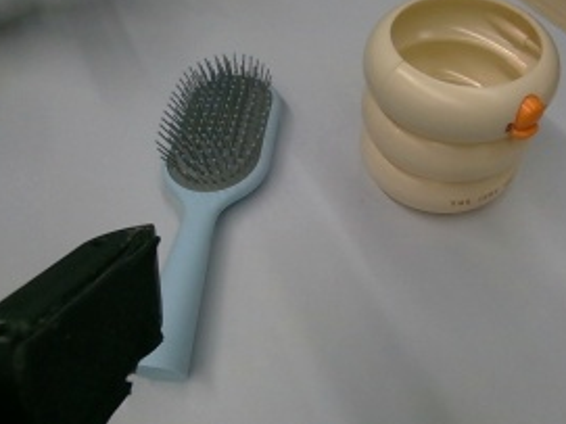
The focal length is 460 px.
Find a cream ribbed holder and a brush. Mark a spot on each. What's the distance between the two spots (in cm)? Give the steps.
Cream ribbed holder: pixel (460, 53), depth ≈ 28.4 cm
Brush: pixel (218, 132), depth ≈ 30.0 cm
Gap across the image ≈ 16.3 cm
Depth gap = 30.0 - 28.4 = 1.6 cm
Straight-line distance = √(gap across the image² + depth gap²) = √(16.3² + 1.6²) = 16.4 cm
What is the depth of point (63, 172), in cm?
31.7
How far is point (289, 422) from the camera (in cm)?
22.4
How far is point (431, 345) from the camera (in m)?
0.242
